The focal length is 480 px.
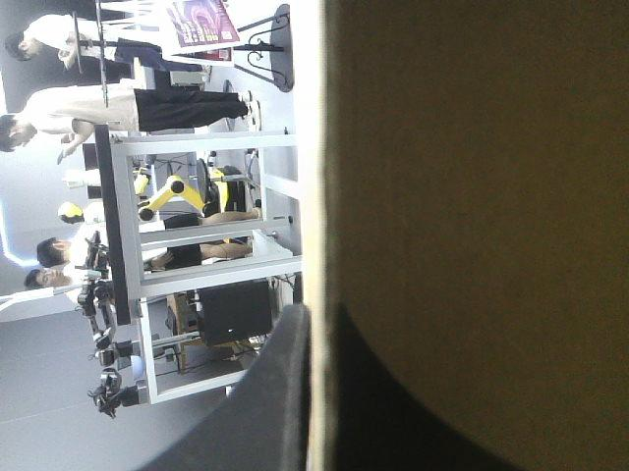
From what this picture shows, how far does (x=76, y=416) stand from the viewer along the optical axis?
330.8 centimetres

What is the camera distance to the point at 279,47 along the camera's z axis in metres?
3.25

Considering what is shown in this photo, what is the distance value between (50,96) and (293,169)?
1692mm

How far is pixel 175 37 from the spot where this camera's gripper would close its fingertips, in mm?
2941

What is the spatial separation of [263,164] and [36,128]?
5.136 feet

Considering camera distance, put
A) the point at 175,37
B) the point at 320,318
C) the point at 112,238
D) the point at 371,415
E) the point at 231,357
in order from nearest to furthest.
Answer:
the point at 371,415
the point at 320,318
the point at 112,238
the point at 175,37
the point at 231,357

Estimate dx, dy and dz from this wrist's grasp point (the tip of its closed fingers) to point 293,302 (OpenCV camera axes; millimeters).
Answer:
(-120, 596, 3203)

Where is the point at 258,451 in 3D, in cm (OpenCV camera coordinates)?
(-0.7, 3.0, 6.2)

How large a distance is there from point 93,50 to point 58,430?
2.52 metres

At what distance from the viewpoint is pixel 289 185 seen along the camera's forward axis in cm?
335.9

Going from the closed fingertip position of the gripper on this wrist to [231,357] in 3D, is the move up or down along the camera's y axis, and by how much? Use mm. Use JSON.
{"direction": "down", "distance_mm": 1164}

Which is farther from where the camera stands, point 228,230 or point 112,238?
point 228,230

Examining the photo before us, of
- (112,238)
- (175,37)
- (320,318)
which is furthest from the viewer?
(175,37)

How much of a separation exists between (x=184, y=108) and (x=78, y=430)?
93.01 inches

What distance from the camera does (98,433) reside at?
3199 millimetres

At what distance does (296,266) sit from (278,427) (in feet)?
9.43

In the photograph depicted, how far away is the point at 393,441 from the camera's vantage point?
0.211ft

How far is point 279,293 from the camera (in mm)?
3484

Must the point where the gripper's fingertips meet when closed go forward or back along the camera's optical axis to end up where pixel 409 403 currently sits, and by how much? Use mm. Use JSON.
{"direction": "back", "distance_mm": 46}

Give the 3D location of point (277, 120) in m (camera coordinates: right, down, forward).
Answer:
(-0.239, -0.661, 3.506)

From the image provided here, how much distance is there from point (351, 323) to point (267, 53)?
11.690 ft

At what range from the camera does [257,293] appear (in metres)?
3.44

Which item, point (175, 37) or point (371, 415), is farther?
point (175, 37)

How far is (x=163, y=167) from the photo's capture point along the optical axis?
5.17 metres

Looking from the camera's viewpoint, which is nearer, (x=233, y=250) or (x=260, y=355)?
(x=260, y=355)

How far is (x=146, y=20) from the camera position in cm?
329.9

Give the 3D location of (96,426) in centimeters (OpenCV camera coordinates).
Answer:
(-141.2, 142.4, 324.4)
